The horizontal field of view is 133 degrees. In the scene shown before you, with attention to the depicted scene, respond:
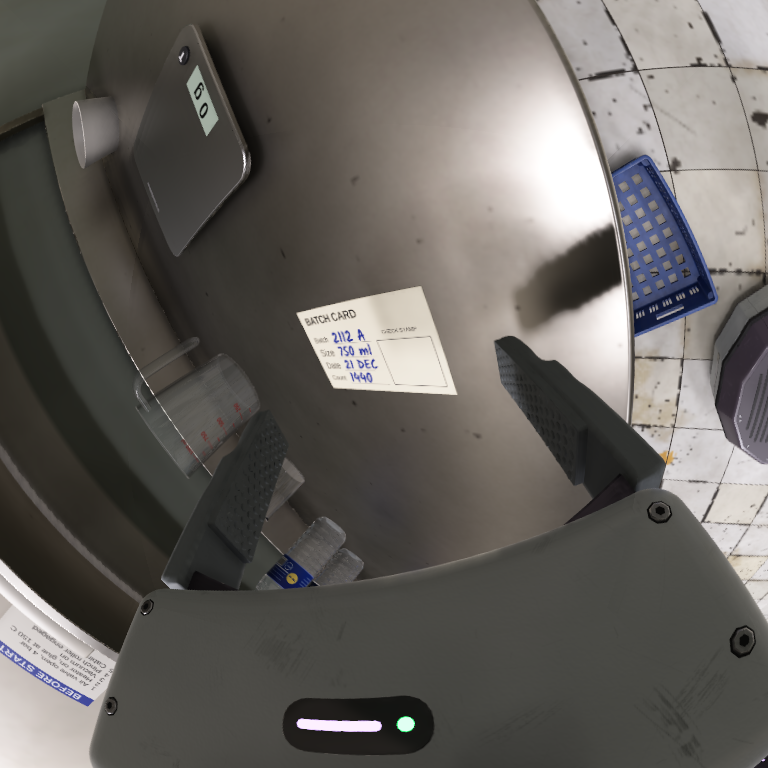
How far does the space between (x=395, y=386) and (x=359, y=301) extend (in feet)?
0.226

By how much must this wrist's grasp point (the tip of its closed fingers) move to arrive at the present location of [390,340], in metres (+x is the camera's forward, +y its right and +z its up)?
(0.075, 0.004, 0.035)

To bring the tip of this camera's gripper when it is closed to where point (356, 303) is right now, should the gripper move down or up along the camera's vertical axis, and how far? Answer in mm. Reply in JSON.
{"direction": "up", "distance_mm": 60}

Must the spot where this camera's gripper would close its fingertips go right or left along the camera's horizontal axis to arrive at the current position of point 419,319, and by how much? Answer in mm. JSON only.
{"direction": "right", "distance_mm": 21}

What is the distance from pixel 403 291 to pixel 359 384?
10.3cm

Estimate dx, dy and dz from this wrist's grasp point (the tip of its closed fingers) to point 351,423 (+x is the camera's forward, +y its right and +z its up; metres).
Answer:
(0.173, -0.032, -0.033)

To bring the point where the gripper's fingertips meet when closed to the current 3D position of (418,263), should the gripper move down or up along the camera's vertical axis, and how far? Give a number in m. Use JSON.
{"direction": "up", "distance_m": 0.072}

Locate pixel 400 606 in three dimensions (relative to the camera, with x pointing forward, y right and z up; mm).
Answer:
(38, 2, -31)

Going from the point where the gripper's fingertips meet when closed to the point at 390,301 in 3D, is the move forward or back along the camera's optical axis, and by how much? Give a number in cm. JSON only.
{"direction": "forward", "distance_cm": 5.5}

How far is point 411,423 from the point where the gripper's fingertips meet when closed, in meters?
0.121

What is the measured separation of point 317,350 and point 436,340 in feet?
0.396

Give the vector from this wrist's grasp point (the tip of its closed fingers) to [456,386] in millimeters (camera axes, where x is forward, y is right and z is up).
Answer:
(65, 47, 4)

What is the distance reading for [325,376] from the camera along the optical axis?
297 millimetres

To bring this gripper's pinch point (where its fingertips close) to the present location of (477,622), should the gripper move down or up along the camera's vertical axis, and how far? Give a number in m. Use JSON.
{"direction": "down", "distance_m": 0.024}

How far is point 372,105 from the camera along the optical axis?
0.416ft

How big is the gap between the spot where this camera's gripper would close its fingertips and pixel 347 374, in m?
0.132

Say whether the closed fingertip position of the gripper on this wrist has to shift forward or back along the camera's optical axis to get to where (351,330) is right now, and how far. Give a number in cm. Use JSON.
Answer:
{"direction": "forward", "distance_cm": 9.2}

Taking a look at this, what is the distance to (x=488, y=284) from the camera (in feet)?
0.515

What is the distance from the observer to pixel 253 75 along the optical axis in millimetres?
142

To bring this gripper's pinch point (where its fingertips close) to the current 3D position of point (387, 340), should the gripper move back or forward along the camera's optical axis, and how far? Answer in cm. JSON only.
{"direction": "forward", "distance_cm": 7.6}
